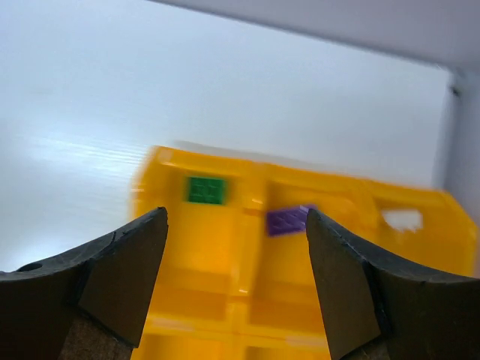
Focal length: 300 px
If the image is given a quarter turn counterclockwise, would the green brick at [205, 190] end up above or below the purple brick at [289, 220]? below
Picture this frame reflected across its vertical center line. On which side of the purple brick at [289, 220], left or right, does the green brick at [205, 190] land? right
